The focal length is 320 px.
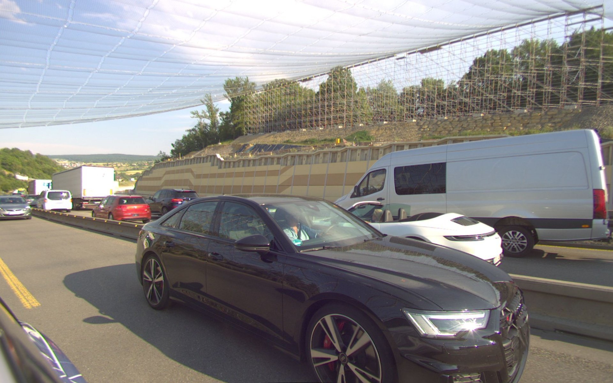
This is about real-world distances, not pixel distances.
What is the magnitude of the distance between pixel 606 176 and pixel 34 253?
1292 centimetres

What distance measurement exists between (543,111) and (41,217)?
7439 centimetres

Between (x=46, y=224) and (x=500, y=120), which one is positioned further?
(x=500, y=120)

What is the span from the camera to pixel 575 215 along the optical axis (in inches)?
251

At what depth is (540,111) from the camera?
59.1 meters

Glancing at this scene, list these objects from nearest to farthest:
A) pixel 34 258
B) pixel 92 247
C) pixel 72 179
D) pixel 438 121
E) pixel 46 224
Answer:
pixel 34 258 < pixel 92 247 < pixel 46 224 < pixel 72 179 < pixel 438 121

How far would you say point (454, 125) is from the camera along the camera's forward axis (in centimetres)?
6878

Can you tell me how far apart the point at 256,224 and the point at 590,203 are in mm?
6460

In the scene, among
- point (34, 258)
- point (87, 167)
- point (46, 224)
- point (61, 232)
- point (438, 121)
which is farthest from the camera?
point (438, 121)

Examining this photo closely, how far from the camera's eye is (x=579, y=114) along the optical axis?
54240mm

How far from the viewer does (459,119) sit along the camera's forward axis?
6879cm

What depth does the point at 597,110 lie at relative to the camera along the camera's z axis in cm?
5208

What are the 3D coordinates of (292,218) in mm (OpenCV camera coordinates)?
(-122, 374, 4430)

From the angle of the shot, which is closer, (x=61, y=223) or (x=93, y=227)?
(x=93, y=227)

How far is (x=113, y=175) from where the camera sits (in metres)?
30.8

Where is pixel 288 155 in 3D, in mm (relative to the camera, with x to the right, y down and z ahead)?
(-3097, -8212, 76946)

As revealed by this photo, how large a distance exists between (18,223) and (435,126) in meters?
72.3

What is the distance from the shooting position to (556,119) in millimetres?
56350

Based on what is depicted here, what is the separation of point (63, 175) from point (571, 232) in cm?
4198

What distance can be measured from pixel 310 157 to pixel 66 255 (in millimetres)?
67089

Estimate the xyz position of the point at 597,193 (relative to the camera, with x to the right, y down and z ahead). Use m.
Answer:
(5.72, 0.06, 6.15)

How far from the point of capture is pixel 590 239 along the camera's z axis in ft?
20.3

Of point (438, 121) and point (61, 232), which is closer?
point (61, 232)
